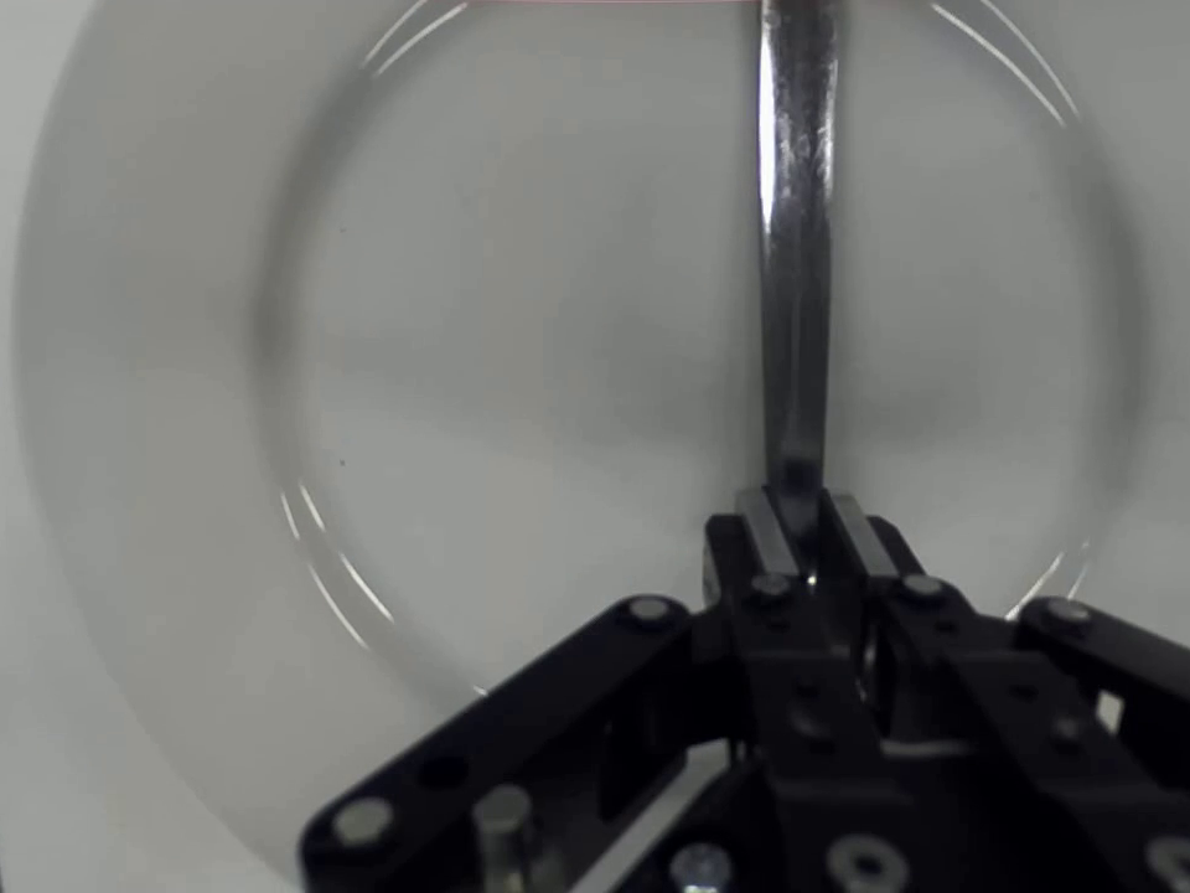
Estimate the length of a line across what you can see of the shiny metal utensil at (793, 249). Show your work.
Actual span ~ 1.4 cm
Edges: (760, 249), (831, 250)
Span in the image = sqrt((831 - 760)**2 + (250 - 249)**2) = 71 px
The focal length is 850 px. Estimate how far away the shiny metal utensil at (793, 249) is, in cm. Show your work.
Distance = focal length * actual span / span in the image = 850 * 1.4 / 71 = 16.8 cm
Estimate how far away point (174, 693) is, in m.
0.174
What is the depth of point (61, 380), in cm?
17.2
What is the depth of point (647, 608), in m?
0.121
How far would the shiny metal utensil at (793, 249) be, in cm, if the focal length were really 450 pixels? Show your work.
Distance = focal length * actual span / span in the image = 450 * 1.4 / 71 = 8.9 cm
